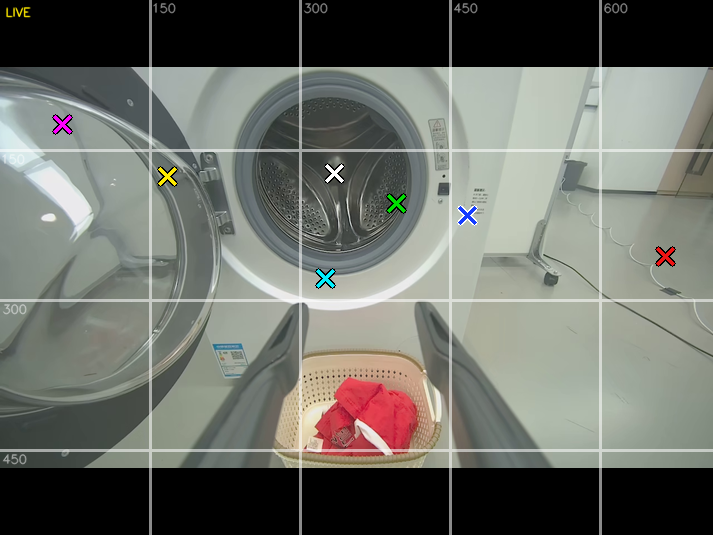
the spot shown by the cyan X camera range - 53 cm
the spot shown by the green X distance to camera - 48 cm
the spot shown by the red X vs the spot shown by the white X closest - the spot shown by the white X
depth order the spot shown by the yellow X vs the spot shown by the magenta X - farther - the spot shown by the yellow X
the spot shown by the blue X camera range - 47 cm
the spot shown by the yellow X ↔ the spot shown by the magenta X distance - 10 cm
